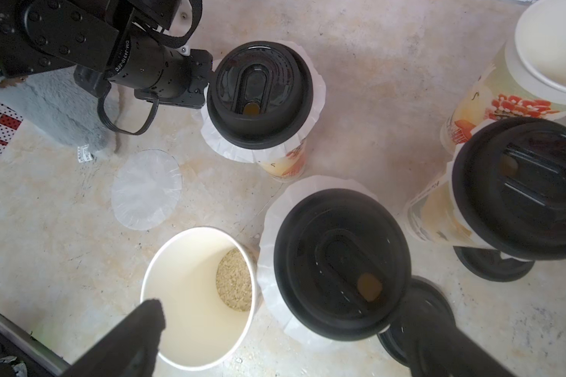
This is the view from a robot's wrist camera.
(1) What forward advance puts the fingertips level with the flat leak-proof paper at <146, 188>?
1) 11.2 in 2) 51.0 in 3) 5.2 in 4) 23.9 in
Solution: 1) 11.2 in
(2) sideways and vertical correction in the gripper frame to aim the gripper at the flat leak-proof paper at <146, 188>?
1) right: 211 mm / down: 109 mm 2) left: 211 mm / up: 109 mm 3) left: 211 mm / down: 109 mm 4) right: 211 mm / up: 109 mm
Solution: 3) left: 211 mm / down: 109 mm
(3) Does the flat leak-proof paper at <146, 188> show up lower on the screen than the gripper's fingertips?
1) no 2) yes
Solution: 1) no
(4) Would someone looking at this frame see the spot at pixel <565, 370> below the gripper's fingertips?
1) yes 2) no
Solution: 1) yes
